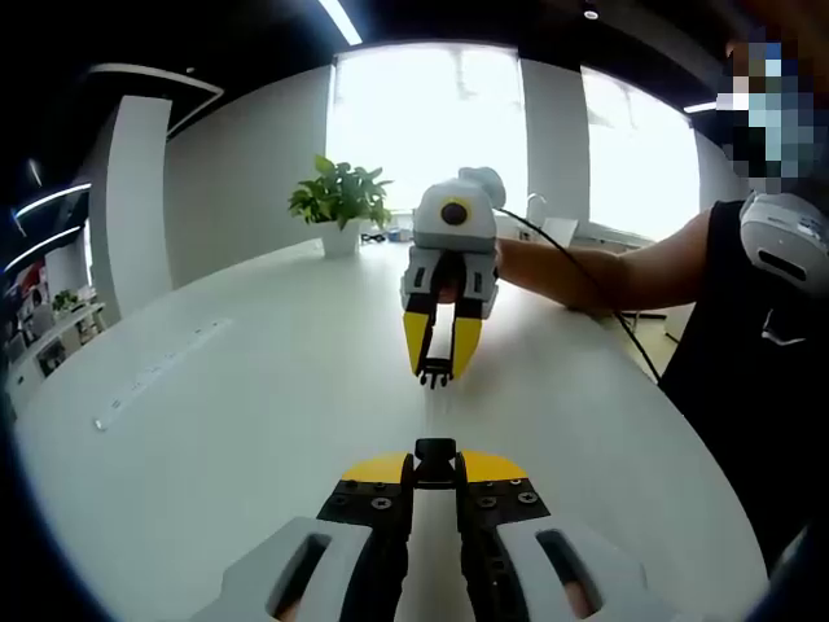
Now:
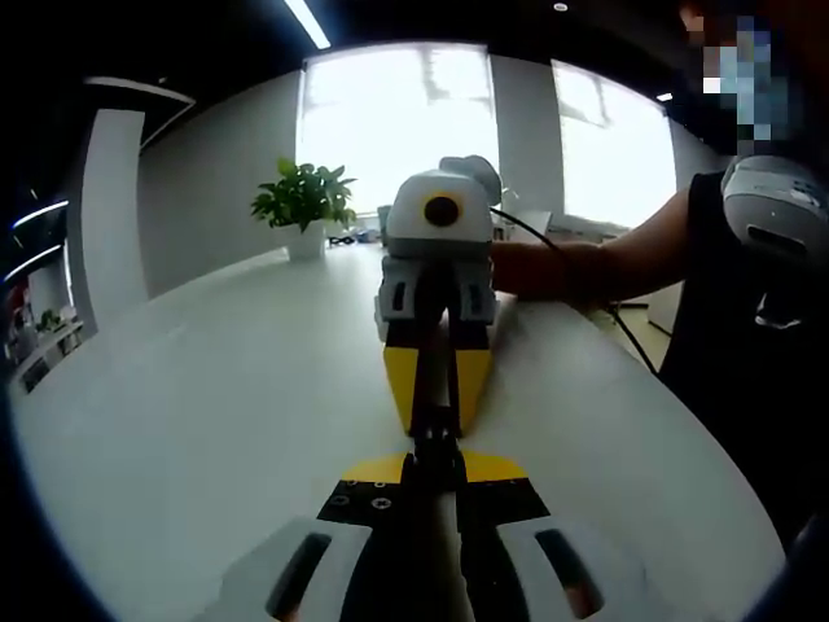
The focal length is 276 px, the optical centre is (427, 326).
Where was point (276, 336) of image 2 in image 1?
[334, 333]
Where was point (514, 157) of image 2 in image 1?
[543, 163]
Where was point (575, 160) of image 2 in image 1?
[602, 168]
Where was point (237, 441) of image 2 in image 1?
[320, 427]
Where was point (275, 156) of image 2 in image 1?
[306, 150]
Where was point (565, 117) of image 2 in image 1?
[593, 125]
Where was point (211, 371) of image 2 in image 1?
[275, 363]
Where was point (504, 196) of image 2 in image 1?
[531, 201]
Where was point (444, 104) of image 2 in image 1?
[474, 105]
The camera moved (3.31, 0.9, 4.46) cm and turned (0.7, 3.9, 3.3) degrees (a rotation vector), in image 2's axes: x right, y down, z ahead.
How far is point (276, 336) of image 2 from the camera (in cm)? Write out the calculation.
Same point in image 1: (334, 333)
Lens distortion: too large to triangulate
Depth by eye ≈ 27.8 cm
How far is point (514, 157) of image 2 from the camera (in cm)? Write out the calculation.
Same point in image 1: (543, 163)
Lens distortion: too large to triangulate
Depth by eye ≈ 193.0 cm
